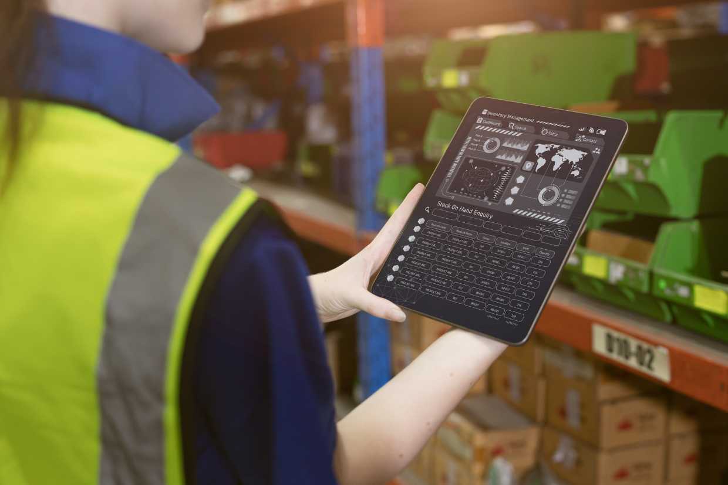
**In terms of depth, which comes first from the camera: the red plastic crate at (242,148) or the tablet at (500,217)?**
tablet

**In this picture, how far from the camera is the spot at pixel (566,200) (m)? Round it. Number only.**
1.31

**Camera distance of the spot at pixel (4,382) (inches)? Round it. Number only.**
46

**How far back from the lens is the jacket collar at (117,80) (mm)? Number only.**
1156

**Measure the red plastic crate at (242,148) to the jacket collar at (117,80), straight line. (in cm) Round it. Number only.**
239

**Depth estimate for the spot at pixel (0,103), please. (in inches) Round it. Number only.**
45

